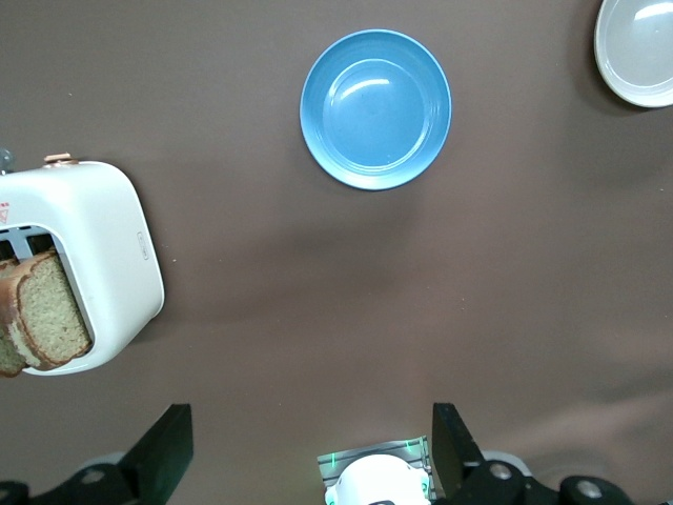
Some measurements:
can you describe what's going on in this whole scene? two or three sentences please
it's a view looking down at a brownish-grey surface with a white toaster on the left, a blue plate near the top and part of a white plate in the top right corner. slices of bread are sticking out of the toaster. dark gripper parts and a white rounded piece show along the bottom edge.
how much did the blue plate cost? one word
unknown
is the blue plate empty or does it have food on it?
it's empty
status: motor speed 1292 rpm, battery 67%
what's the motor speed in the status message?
1292 rpm
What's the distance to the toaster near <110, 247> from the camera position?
18.0 inches.
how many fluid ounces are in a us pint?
16 fluid ounces
